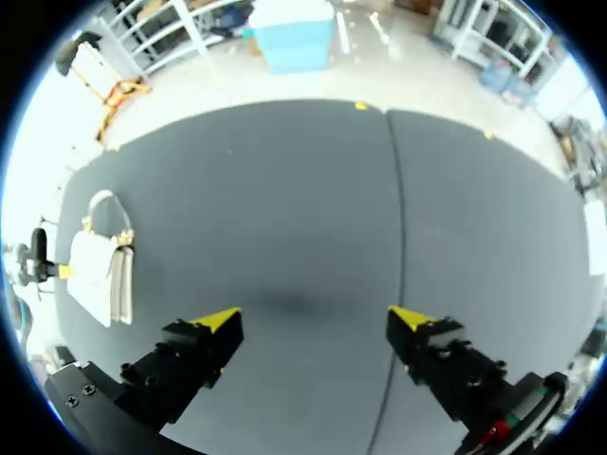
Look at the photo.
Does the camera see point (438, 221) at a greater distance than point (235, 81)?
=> no
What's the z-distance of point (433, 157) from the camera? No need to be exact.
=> 24 centimeters
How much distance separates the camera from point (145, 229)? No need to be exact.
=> 24 centimeters
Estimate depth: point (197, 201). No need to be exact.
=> 24 centimeters
